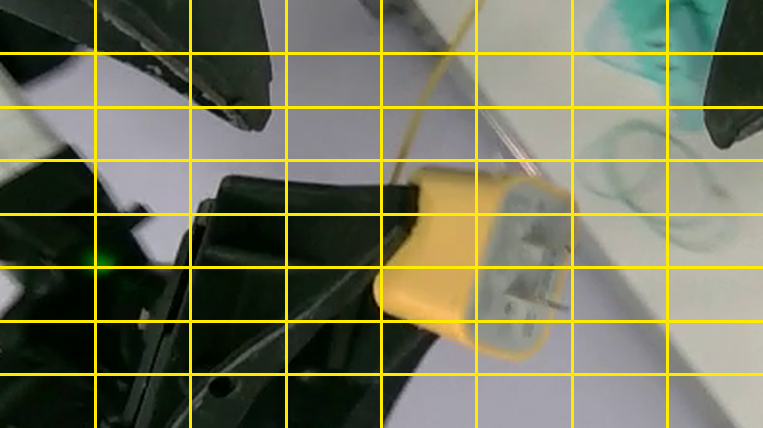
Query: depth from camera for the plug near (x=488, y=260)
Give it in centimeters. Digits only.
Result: 17.6
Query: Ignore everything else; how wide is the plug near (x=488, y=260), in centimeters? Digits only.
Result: 4.1
